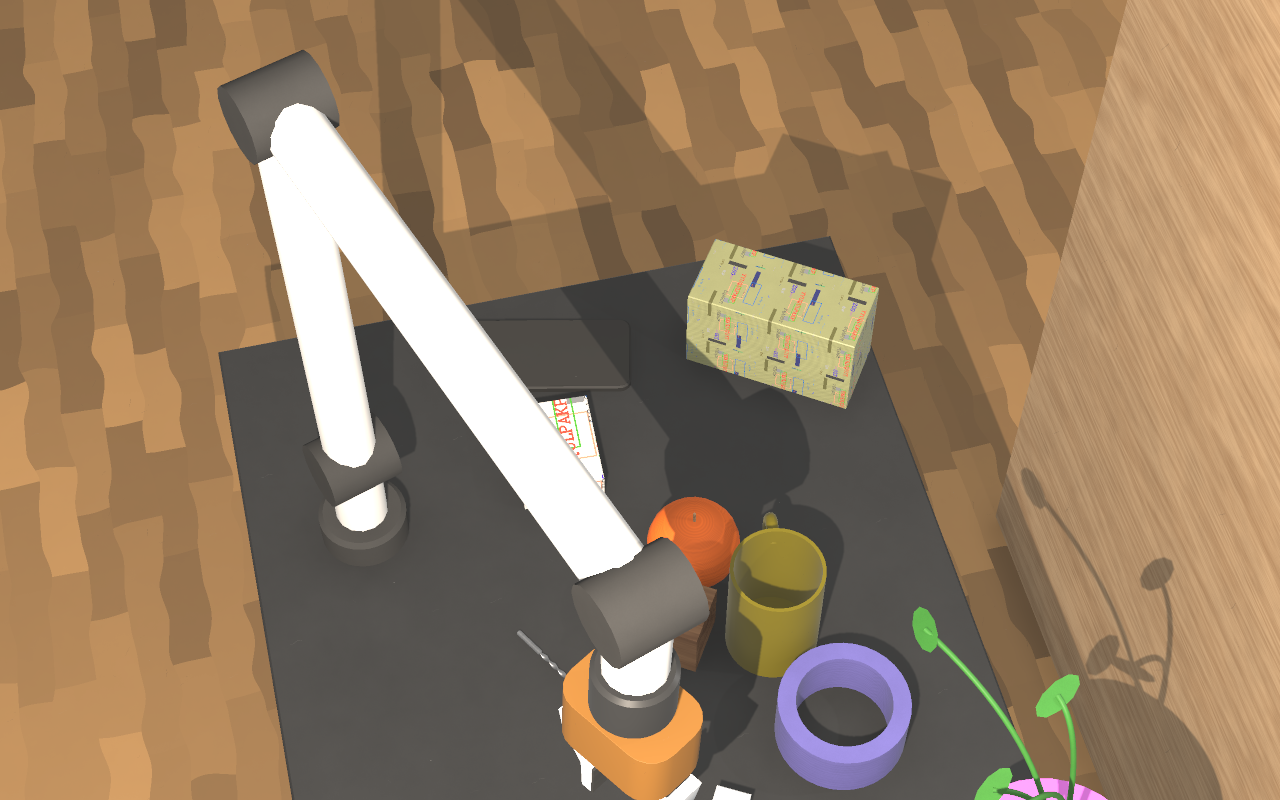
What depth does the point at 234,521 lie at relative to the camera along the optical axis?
2.572m

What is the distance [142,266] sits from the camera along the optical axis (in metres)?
2.787

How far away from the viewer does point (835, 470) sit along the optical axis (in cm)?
189.3

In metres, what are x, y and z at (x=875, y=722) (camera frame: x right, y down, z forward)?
(0.188, 0.257, 1.757)

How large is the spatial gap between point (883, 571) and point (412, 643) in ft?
1.293

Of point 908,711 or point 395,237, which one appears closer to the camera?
point 395,237

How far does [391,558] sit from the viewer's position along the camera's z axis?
1.842m

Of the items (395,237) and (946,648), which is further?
(946,648)

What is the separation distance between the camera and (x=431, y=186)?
2.864 metres

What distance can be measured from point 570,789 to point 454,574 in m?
0.218

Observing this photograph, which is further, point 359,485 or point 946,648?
point 359,485

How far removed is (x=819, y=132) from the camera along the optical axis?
9.574 ft

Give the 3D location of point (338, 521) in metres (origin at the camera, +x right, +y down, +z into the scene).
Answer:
(-0.249, 0.100, 1.822)

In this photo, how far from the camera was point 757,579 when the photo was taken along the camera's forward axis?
1.790 meters

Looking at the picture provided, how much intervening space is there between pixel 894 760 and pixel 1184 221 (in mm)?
524

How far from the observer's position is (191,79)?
297.0cm

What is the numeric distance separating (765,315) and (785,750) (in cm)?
37.6
